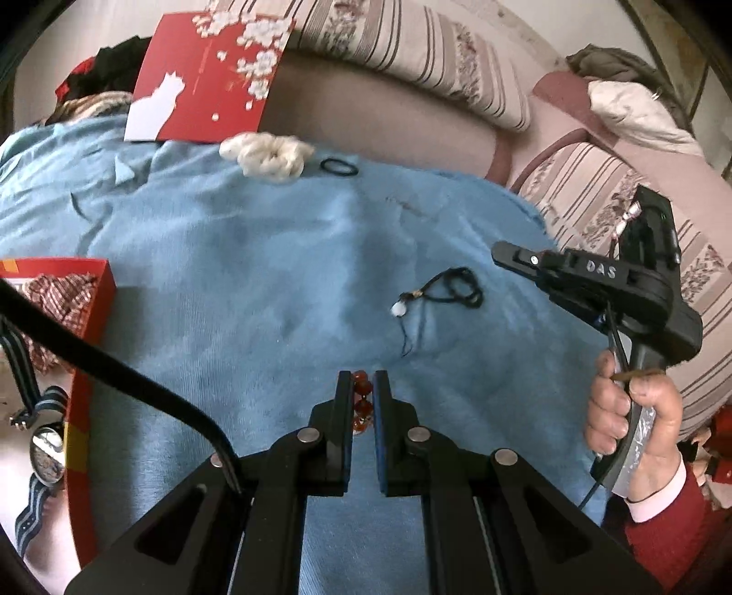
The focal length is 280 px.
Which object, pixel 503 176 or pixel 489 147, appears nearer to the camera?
pixel 489 147

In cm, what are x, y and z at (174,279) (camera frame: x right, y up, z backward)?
(-14.9, 2.2, -18.5)

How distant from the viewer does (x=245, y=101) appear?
312 mm

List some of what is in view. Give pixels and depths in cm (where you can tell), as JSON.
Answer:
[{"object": "open red cardboard box", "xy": [89, 321]}, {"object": "light blue fleece blanket", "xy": [256, 256], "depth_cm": 22.9}]

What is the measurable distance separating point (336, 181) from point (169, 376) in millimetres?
315

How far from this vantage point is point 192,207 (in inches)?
9.02

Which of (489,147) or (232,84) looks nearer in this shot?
(232,84)

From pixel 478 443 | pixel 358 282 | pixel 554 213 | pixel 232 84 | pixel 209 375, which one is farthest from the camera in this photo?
pixel 554 213

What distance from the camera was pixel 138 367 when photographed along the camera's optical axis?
0.137 metres

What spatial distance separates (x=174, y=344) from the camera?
0.159 m

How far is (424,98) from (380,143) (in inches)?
5.62

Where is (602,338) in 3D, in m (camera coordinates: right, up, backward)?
(0.469, -0.061, -0.403)

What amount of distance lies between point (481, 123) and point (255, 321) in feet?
2.154

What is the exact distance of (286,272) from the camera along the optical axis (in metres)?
0.232

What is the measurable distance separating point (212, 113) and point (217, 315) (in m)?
0.342

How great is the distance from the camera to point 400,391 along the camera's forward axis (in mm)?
206

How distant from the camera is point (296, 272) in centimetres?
23.6

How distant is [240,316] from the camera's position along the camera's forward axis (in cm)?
19.3
